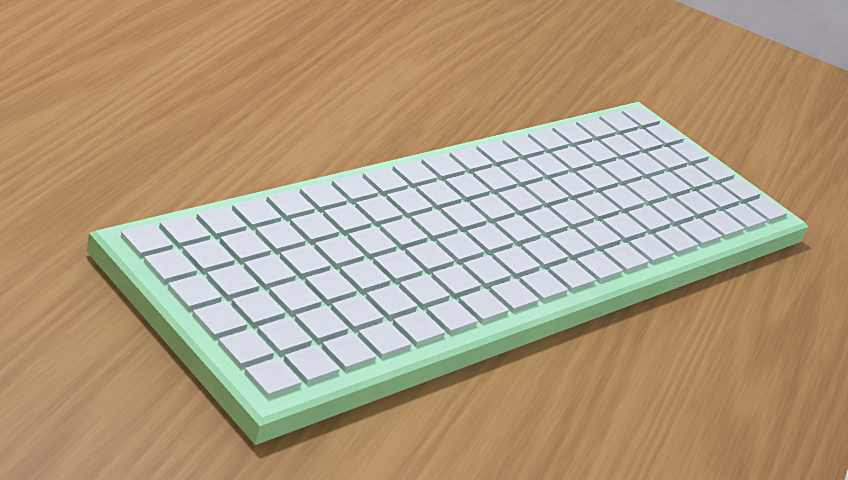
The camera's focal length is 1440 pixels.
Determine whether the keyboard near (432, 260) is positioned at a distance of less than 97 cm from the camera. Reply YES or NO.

YES

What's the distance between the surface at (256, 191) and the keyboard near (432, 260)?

Approx. 9.9 cm

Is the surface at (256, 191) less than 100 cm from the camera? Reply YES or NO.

YES

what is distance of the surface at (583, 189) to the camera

Approx. 73.2 cm

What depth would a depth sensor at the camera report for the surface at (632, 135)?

Approx. 79.2 cm

